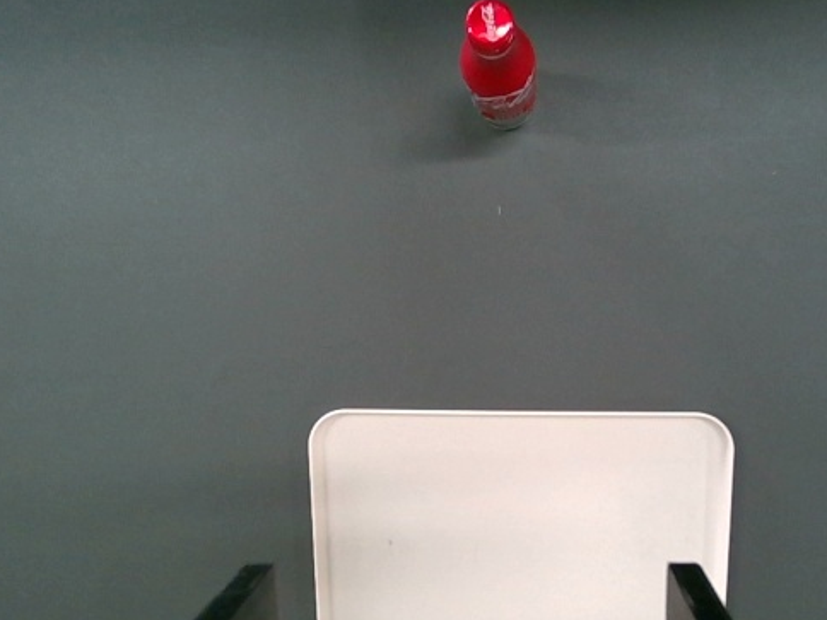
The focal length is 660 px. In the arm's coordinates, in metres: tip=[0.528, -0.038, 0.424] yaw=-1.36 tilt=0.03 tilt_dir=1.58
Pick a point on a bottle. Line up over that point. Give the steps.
Bottle: at (496, 50)
Spot straight below the gripper: (512, 351)
Error right in the image ≈ 0.000 m
Error up in the image ≈ 0.199 m
Image right, in the arm's axes = (cos(yaw), sin(yaw)) = (cos(-1.36), sin(-1.36)) = (0.209, -0.978)
Image up, in the arm's axes = (-sin(yaw), cos(yaw)) = (0.978, 0.209)
Move = error right * image right + error up * image up = 0.000 * (0.209, -0.978) + 0.199 * (0.978, 0.209) = (0.195, 0.042) m
Target = tip + move = (0.528, -0.038) + (0.195, 0.042) = (0.723, 0.004) m
Distance to move = sqrt(0.195^2 + 0.042^2) = 0.199 m
Lined up already (within 0.02 m)? 0.199 >= 0.02, so no
